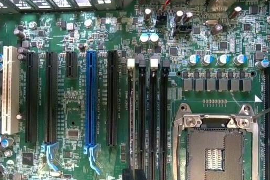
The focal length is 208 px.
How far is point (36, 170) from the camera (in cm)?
21.1
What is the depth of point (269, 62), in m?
0.19
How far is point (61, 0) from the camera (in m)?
0.19
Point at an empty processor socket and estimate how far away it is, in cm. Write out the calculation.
Location: (214, 155)
Endpoints: (188, 159), (240, 160)
Apparent span = sqrt((240 - 188)^2 + (160 - 159)^2) = 52 px
True span: about 4.7 cm
Depth = focal length * true span / apparent span = 208 * 4.7 / 52 = 18.8 cm
